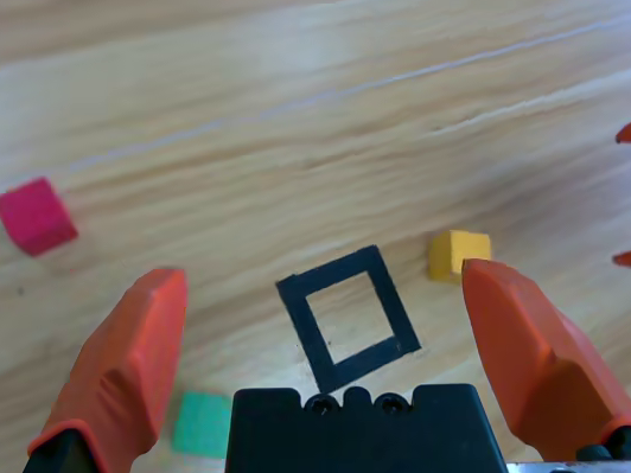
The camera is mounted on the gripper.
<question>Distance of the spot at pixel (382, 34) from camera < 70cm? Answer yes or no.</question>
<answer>Yes</answer>
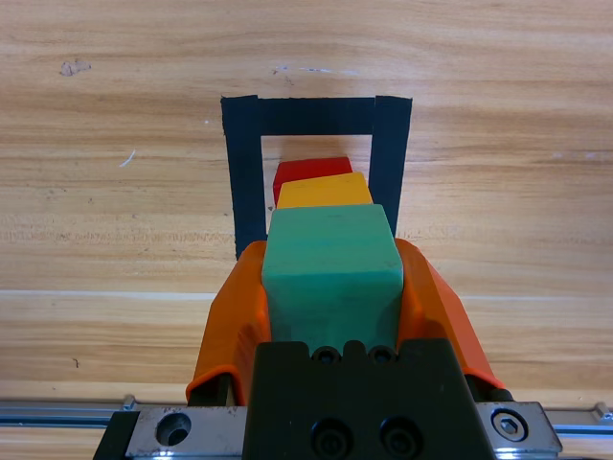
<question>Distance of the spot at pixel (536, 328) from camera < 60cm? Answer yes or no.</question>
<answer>Yes</answer>
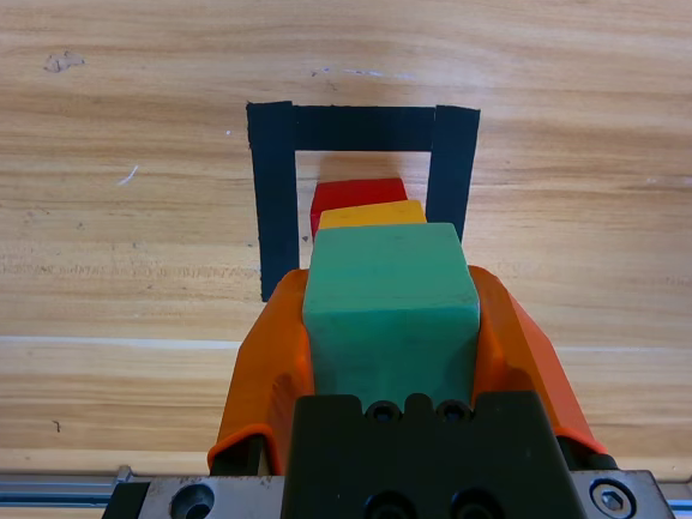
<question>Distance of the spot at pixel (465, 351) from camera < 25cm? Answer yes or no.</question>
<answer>Yes</answer>
